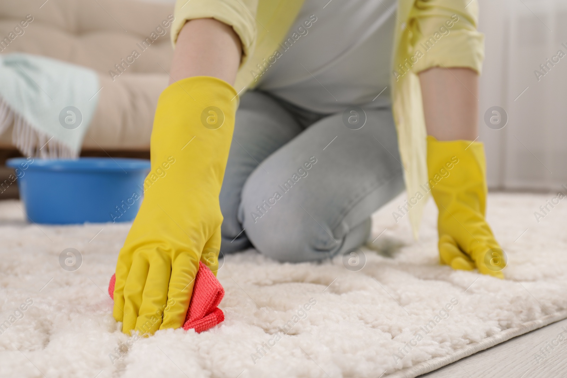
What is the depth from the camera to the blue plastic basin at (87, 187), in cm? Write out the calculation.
Opposite edges: (8, 165), (150, 164)
True size across the line of sight ≈ 35.5 cm
Size in the image = √((150 - 8)² + (165 - 164)²) = 142 px
Focal length ≈ 430 px
Distance = focal length · true size / size in the image = 430 · 35.5 / 142 = 107.5 cm
